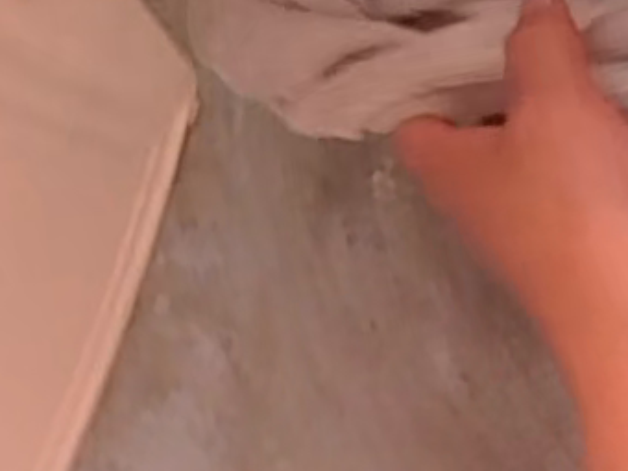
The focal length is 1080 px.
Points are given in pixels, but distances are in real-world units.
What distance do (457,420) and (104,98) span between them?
0.818 ft

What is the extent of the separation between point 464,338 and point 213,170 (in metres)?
0.165

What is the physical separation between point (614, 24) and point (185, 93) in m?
0.260

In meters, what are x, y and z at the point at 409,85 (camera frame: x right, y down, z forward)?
(0.027, -0.043, 0.310)

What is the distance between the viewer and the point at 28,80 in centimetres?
37.1

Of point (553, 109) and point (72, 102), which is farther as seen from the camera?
point (72, 102)

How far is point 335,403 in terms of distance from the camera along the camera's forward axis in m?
0.571

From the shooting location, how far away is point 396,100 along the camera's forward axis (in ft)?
1.034

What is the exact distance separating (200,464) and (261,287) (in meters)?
0.094

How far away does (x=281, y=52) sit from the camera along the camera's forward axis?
35.6 centimetres

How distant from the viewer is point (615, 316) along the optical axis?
8.62 inches

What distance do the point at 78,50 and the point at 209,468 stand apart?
10.05 inches

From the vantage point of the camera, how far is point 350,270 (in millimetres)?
588

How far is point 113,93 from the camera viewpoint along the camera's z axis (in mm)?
438

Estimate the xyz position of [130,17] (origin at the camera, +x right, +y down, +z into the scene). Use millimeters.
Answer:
(-71, -85, 428)

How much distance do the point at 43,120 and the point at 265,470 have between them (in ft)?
0.812

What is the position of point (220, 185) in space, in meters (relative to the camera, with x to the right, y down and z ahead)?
(-0.050, -0.028, 0.603)

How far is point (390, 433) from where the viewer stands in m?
0.565

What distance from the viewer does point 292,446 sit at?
0.570 metres
